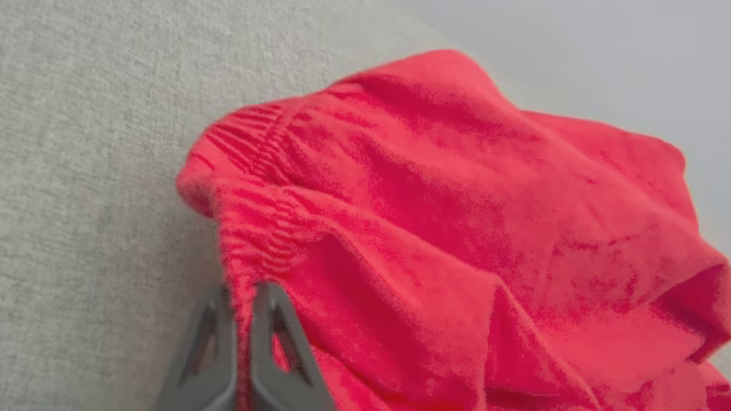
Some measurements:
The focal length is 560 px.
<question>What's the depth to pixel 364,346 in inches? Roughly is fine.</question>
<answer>Pixel 364,346 appears at a camera distance of 5 inches.</answer>
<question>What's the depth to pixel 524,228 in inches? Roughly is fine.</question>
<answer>Pixel 524,228 appears at a camera distance of 6 inches.</answer>
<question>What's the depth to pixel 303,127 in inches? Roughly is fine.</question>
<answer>Pixel 303,127 appears at a camera distance of 5 inches.</answer>
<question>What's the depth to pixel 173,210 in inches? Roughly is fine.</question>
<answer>Pixel 173,210 appears at a camera distance of 6 inches.</answer>
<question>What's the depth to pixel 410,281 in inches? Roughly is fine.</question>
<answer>Pixel 410,281 appears at a camera distance of 5 inches.</answer>
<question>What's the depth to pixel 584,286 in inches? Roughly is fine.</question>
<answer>Pixel 584,286 appears at a camera distance of 7 inches.</answer>
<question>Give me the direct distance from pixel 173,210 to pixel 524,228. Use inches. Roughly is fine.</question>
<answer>The 3D distance between pixel 173,210 and pixel 524,228 comes to 4 inches.</answer>
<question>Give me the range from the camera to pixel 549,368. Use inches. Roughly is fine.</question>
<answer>Pixel 549,368 sits 6 inches from the camera.</answer>
